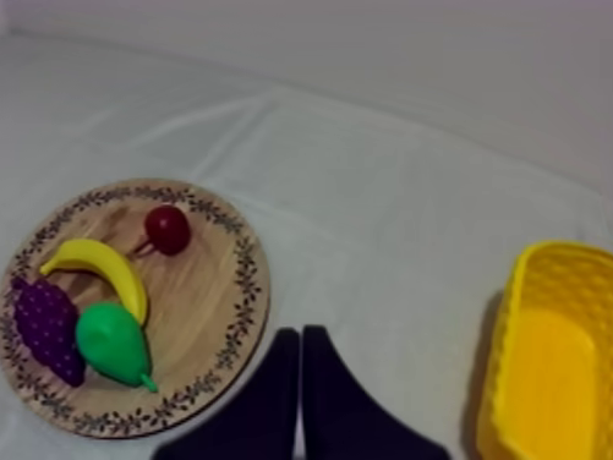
In this picture, how far from the camera is the pear in centimeters? Don't guess: give 'n/a' if it isn't shown. Answer: 37.0
Give a pixel on the basket, and its distance along the optical axis in centimeters. Don't guess: give 'n/a' if it isn't shown. Answer: 580,355, 42.2 centimeters
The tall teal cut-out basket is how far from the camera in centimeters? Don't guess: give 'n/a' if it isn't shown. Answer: n/a
